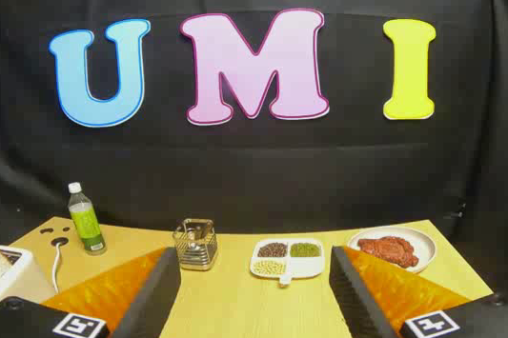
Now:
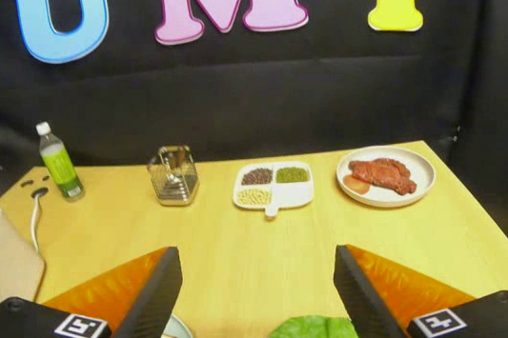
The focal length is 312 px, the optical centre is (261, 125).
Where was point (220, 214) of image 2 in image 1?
[237, 280]
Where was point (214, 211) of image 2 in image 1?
[232, 277]
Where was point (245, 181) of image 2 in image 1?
[261, 253]
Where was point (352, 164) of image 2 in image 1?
[360, 241]
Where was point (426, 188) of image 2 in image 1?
[427, 261]
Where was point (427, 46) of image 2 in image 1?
[437, 130]
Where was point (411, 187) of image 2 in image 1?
[413, 261]
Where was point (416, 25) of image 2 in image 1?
[428, 113]
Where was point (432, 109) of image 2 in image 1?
[438, 191]
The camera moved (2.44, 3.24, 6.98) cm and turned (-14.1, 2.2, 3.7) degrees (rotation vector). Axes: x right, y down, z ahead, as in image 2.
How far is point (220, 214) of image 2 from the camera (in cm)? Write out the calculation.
In image 1: (237, 280)
Lens distortion: too large to triangulate
Depth ~ 58.7 cm
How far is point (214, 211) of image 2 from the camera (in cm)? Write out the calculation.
In image 1: (232, 277)
Lens distortion: too large to triangulate
Depth ~ 59.6 cm
